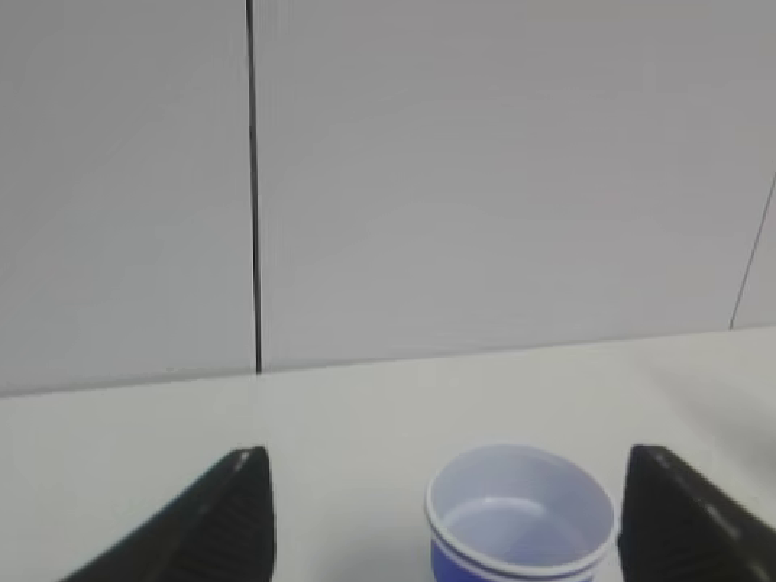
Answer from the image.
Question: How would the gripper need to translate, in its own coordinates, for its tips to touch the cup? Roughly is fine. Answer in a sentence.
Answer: Go 0.02 m right, 0.10 m down and 0.09 m forward.

